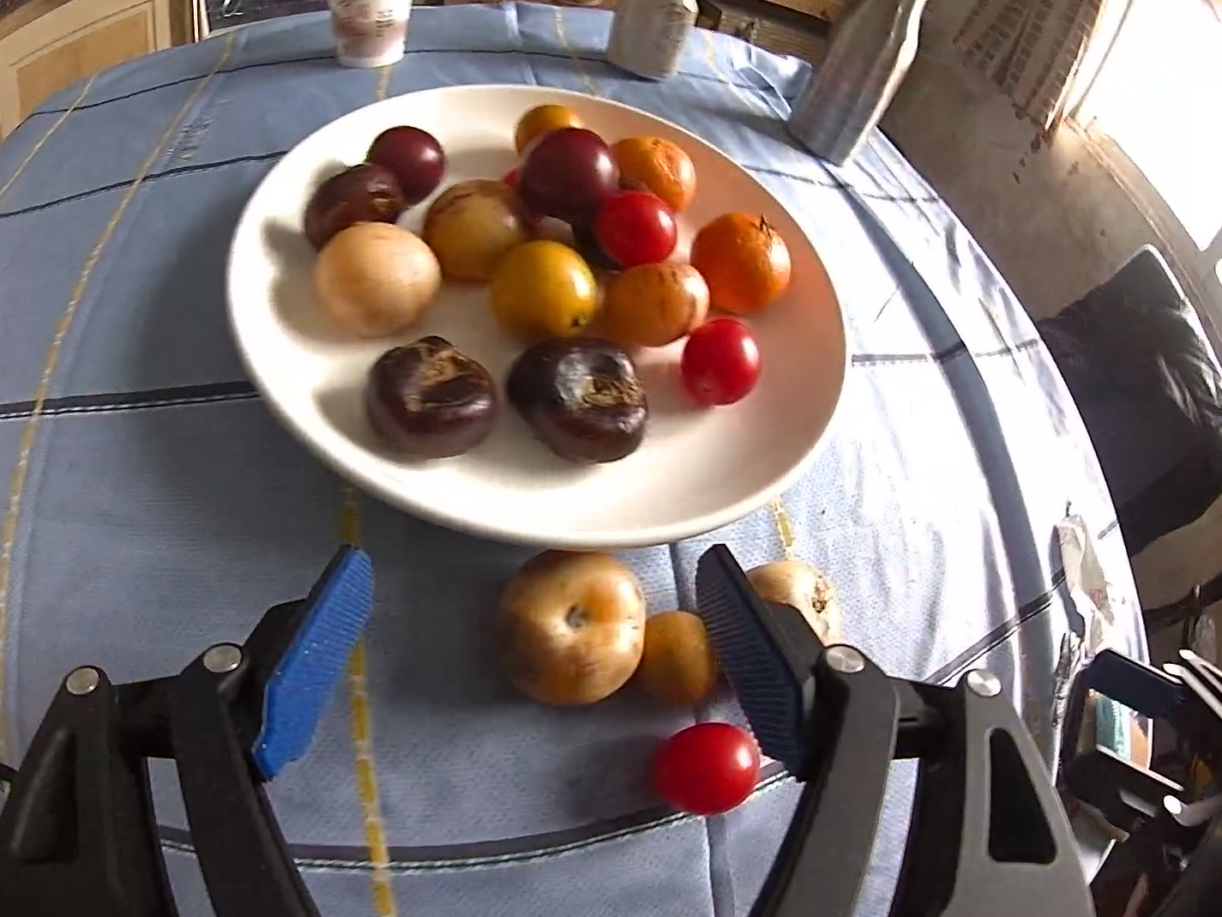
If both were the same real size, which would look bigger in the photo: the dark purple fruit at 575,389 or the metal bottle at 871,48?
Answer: The dark purple fruit
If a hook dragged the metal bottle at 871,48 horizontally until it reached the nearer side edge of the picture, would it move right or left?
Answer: Right
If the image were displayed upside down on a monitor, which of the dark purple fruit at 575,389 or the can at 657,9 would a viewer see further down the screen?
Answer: The can
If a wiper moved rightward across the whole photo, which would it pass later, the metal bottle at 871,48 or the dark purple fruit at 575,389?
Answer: The metal bottle
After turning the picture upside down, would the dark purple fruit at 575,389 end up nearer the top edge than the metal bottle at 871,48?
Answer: Yes
